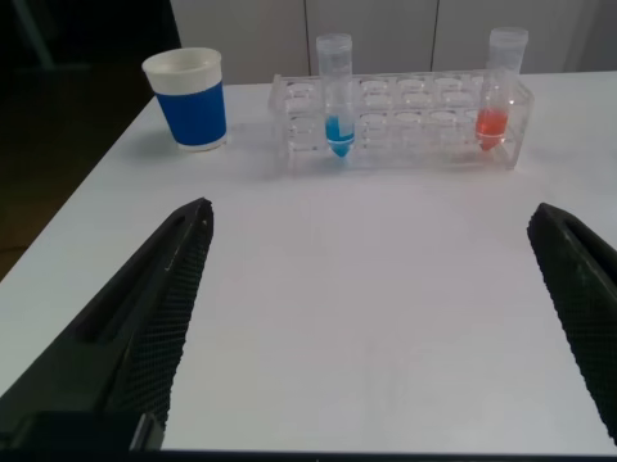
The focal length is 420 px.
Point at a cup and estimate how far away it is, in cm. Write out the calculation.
Position in the image: (192, 85)
Edge pixels: (180, 49), (188, 150)
Apparent size = √((188 − 180)² + (150 − 49)²) = 101 px
True size ≈ 10.8 cm
Distance = focal length × true size / apparent size = 420 × 10.8 / 101 = 44.9 cm
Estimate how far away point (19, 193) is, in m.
1.776
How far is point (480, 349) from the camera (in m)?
0.263
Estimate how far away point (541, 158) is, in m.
0.427
